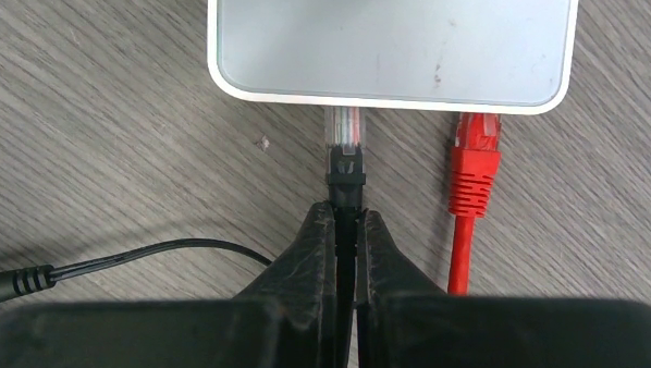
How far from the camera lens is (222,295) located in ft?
0.516

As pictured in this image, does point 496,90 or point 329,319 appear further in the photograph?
point 496,90

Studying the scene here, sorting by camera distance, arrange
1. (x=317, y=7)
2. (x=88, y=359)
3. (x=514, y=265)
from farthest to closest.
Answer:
(x=514, y=265) → (x=317, y=7) → (x=88, y=359)

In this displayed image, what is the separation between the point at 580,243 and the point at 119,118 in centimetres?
16.4

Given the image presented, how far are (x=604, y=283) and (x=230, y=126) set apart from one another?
15.0 cm

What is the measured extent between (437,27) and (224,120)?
0.224 feet

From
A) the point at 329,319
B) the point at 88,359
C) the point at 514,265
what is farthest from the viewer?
the point at 514,265

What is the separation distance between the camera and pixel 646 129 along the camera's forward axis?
0.163 metres

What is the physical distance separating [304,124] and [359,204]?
0.108 feet

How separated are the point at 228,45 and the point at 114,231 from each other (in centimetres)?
6.9

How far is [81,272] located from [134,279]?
21mm

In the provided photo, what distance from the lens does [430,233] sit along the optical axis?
0.530 ft

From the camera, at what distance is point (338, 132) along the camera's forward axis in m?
0.129

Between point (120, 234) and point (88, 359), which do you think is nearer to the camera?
point (88, 359)

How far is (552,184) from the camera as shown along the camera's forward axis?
163mm

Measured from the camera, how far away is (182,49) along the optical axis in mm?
140

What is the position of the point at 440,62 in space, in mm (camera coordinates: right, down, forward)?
(32, -34, 127)

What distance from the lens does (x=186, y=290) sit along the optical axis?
0.155 meters

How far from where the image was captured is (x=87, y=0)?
134mm

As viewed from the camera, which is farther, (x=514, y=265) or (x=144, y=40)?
(x=514, y=265)

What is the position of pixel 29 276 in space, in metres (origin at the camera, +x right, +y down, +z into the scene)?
(-0.078, 0.024, 0.131)

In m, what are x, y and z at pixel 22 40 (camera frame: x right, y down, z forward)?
(-0.084, -0.040, 0.135)

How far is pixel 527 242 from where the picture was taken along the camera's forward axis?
167mm
